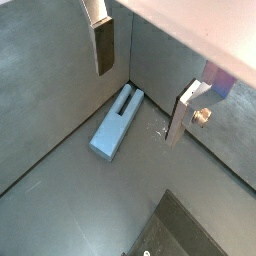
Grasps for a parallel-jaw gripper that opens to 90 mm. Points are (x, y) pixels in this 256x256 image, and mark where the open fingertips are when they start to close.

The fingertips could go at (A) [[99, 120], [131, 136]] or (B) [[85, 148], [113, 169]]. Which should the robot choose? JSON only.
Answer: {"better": "A", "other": "slips"}

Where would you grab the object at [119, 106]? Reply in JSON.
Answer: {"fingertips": [[106, 112], [133, 129]]}

